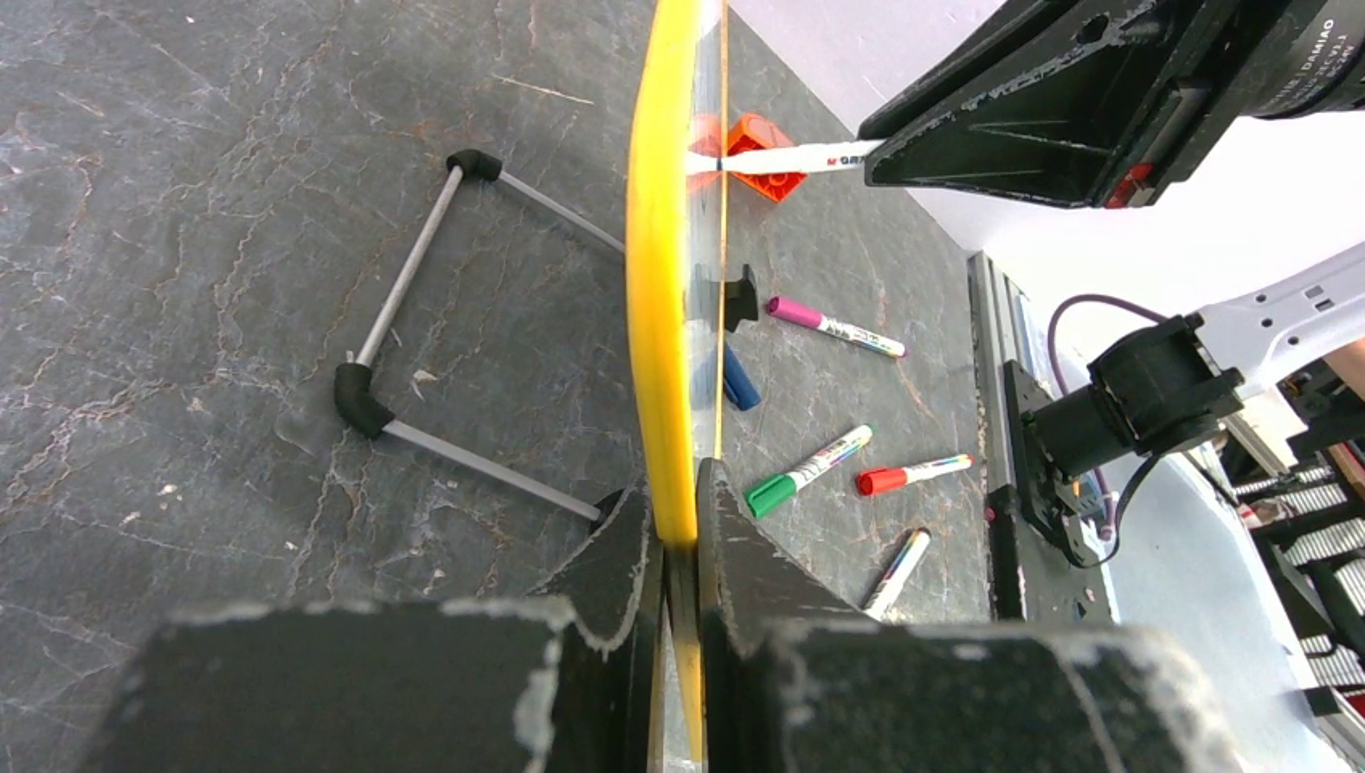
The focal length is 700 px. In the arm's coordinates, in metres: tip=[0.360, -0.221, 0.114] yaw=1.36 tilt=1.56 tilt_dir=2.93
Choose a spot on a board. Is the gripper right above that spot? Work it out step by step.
Board: pixel (675, 202)
Where the gripper would land: (489, 626)
Error right in the picture ≈ -0.046 m (measured parallel to the ground, though from here the point appears right of the landing spot)
Error up in the picture ≈ -0.015 m (measured parallel to the ground, though from here the point appears above the landing spot)
Picture right, in the arm's axes = (cos(yaw), sin(yaw)) = (cos(1.36), sin(1.36)) = (0.209, 0.978)
Picture up, in the arm's axes = (-sin(yaw), cos(yaw)) = (-0.978, 0.209)
Move = error right × picture right + error up × picture up = -0.046 × (0.209, 0.978) + (-0.015) × (-0.978, 0.209) = (0.005, -0.048) m
Target = tip + move = (0.360, -0.221) + (0.005, -0.048) = (0.365, -0.269) m
Distance to move = √(0.005² + (-0.048)²) = 0.048 m
Lined up (within 0.02 m)? 0.048 ≥ 0.02, so no
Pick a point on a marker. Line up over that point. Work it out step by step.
Marker: pixel (784, 483)
Where the gripper would land: (489, 626)
Error right in the picture ≈ 0.130 m
Error up in the picture ≈ 0.096 m
Picture right, in the arm's axes = (cos(yaw), sin(yaw)) = (cos(1.36), sin(1.36)) = (0.209, 0.978)
Picture up, in the arm's axes = (-sin(yaw), cos(yaw)) = (-0.978, 0.209)
Move = error right × picture right + error up × picture up = 0.130 × (0.209, 0.978) + 0.096 × (-0.978, 0.209) = (-0.067, 0.147) m
Target = tip + move = (0.360, -0.221) + (-0.067, 0.147) = (0.293, -0.074) m
Distance to move = √((-0.067)² + 0.147²) = 0.162 m
Lined up to begin with (within 0.02 m)? 0.162 ≥ 0.02, so no
